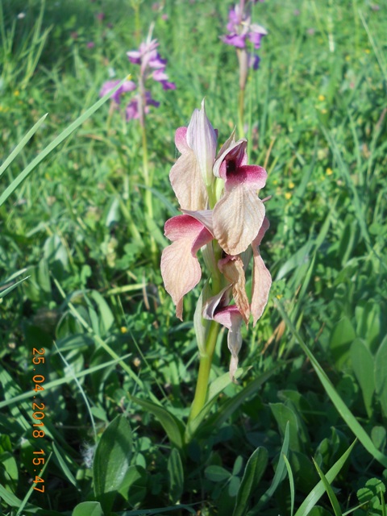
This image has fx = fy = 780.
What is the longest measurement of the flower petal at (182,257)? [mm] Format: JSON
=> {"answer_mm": 37}
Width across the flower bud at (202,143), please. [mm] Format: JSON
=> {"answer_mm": 11}
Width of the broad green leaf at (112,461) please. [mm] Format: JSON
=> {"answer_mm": 15}
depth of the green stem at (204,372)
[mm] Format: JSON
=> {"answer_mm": 335}
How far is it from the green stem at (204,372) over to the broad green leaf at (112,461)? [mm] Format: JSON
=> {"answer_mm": 54}
